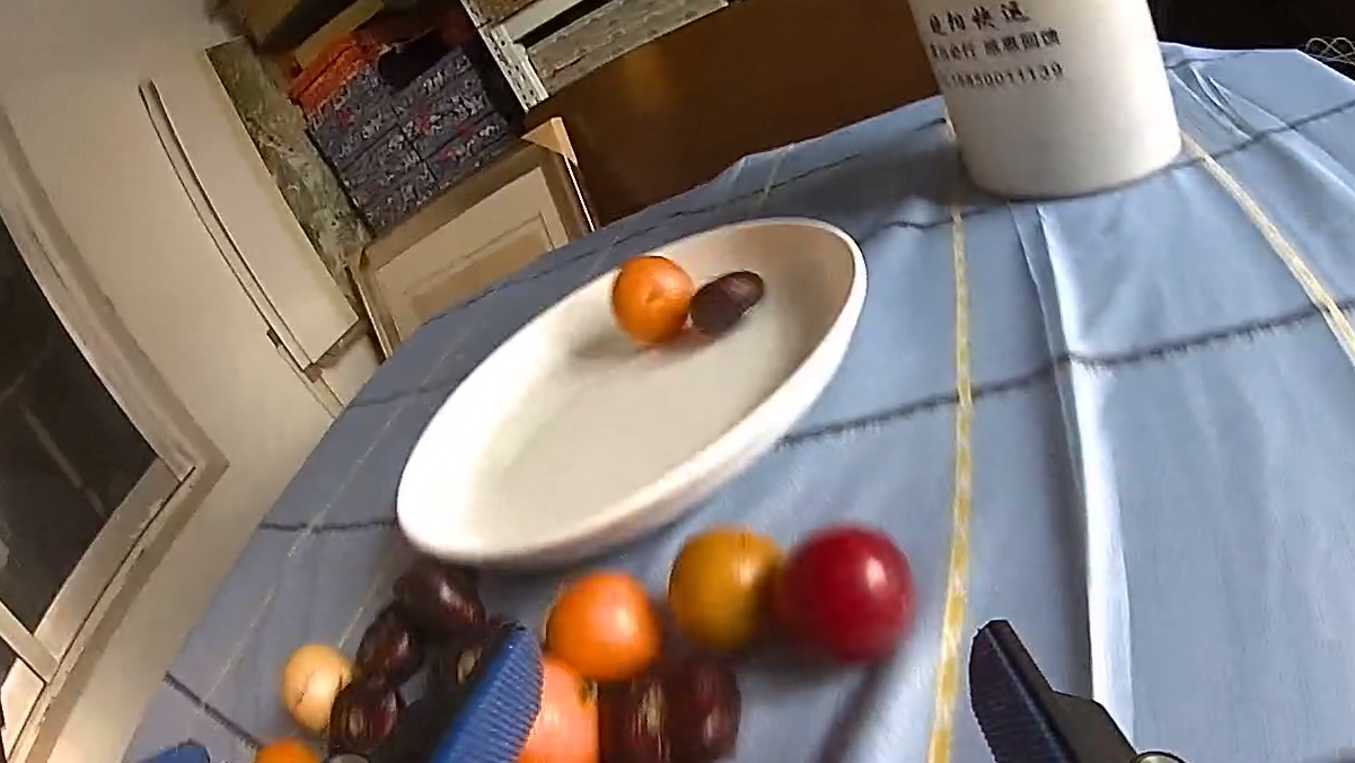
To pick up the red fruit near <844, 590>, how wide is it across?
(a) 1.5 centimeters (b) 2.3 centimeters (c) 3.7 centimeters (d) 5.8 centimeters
(c) 3.7 centimeters
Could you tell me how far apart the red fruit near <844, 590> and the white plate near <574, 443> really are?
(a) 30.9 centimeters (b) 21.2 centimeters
(b) 21.2 centimeters
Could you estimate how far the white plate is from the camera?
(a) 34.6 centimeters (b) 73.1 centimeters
(a) 34.6 centimeters
